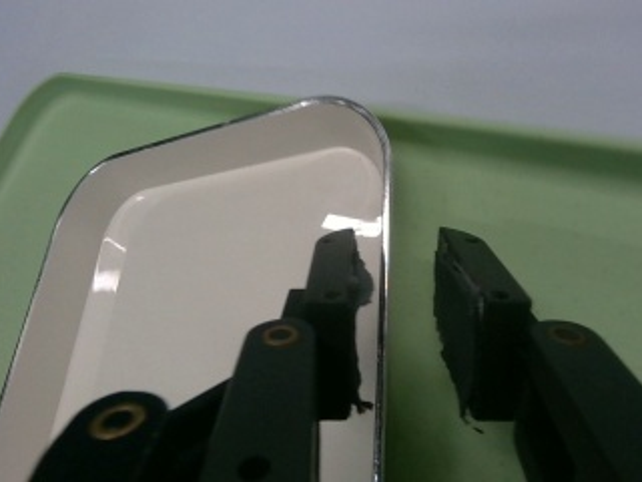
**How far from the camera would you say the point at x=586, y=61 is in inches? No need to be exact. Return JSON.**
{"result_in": 5}

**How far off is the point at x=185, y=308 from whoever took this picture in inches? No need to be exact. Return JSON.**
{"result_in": 7}

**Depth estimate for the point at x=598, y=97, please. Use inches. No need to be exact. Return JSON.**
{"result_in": 5}

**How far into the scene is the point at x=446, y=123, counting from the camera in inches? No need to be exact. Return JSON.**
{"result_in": 5}

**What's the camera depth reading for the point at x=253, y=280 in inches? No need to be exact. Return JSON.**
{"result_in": 6}

